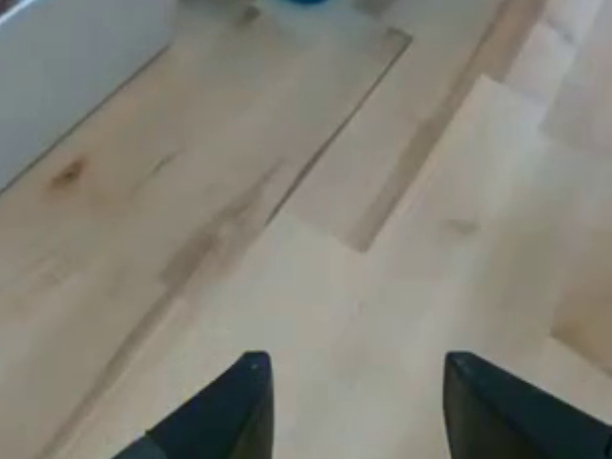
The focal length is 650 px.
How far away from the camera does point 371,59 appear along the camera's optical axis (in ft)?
1.215

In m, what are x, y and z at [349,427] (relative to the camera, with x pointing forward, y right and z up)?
(0.245, 0.016, -0.076)

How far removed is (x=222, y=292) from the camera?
26.8 cm

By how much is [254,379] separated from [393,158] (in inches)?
9.85

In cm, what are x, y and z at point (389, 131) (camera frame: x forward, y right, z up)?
(34.1, 4.3, 5.0)

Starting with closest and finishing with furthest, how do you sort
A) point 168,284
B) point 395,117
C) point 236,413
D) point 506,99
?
1. point 236,413
2. point 168,284
3. point 395,117
4. point 506,99

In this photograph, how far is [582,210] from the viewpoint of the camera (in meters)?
0.336

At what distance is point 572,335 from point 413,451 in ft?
0.323

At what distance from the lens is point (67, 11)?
9.68 inches

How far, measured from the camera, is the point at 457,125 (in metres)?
0.353

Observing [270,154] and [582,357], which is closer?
[582,357]

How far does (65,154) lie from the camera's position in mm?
291

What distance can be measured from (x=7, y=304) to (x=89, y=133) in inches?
3.63

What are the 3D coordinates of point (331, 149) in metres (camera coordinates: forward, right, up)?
(0.325, 0.012, 0.039)

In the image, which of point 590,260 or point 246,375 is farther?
point 590,260

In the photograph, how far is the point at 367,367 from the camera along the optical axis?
0.857ft

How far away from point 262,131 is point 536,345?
0.531 ft

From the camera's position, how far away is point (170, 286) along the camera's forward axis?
0.867ft

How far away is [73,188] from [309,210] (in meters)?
0.104

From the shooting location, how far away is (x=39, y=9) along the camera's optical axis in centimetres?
23.0

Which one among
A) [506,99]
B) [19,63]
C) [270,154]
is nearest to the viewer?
[19,63]

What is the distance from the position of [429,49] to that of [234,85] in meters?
0.123

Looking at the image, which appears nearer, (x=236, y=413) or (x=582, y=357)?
(x=236, y=413)
